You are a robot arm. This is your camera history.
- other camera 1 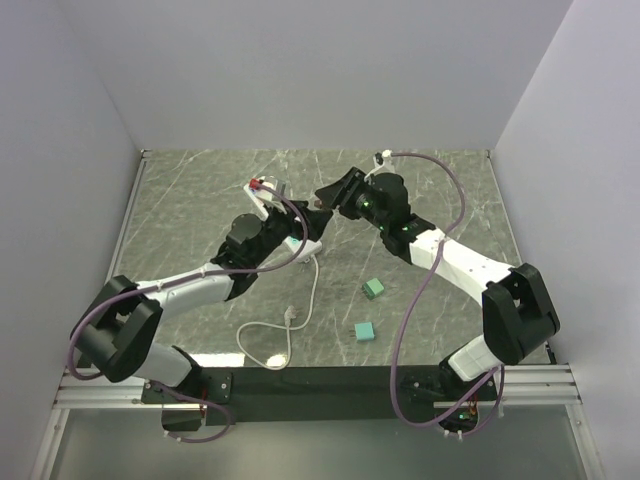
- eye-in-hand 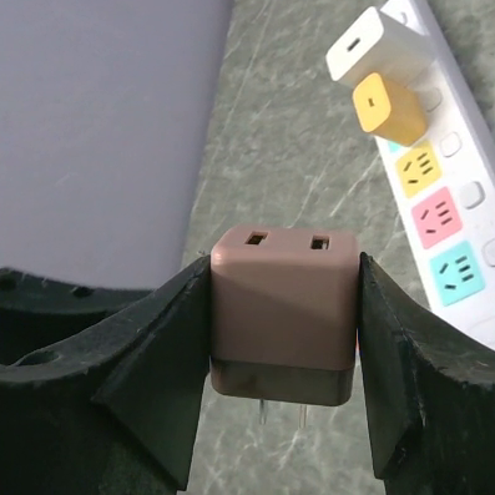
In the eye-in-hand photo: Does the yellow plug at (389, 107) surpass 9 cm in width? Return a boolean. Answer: false
